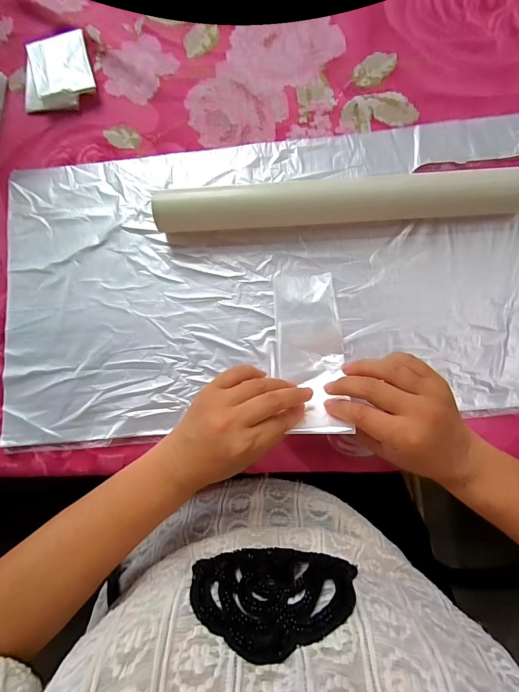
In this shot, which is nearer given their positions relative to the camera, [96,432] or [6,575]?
[6,575]

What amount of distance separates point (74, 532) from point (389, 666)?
0.21m

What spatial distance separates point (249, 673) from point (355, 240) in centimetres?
33.6

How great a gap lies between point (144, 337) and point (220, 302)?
84 mm

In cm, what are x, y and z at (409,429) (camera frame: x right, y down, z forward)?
(10.6, 5.9, 23.4)

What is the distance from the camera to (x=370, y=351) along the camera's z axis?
319 millimetres

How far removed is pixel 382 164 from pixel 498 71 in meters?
0.16

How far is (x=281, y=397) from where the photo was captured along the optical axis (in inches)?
10.26

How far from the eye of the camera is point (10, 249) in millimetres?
353

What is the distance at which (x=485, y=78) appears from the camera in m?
0.34

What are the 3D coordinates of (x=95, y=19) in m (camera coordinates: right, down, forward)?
(-0.185, -0.368, 0.373)

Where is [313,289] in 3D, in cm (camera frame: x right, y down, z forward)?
(5.3, -5.5, 32.3)

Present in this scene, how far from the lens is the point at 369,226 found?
13.26 inches

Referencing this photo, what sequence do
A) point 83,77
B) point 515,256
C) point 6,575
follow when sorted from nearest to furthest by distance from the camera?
point 6,575
point 515,256
point 83,77

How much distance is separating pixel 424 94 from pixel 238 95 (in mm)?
196

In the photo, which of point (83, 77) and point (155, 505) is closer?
point (155, 505)

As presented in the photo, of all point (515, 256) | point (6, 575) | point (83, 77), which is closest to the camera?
point (6, 575)

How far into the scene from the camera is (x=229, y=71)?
0.36 meters

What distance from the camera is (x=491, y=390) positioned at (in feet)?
1.00

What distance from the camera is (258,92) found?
1.178 ft

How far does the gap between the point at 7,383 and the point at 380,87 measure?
0.49m

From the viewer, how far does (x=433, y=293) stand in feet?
1.06

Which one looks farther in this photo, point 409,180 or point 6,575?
point 409,180
